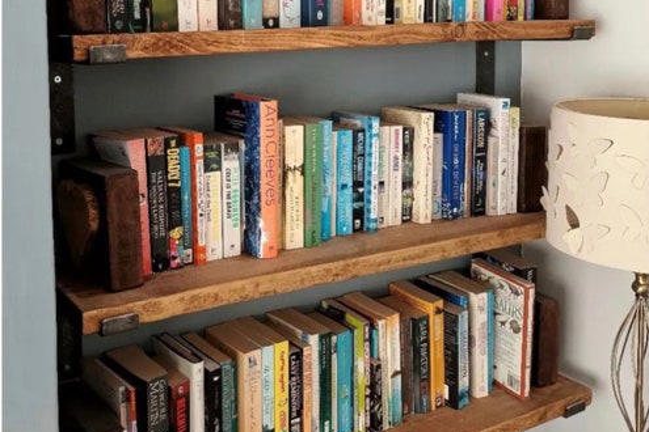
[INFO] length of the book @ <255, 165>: 0.24 metres
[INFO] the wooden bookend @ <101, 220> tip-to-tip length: 0.18 metres
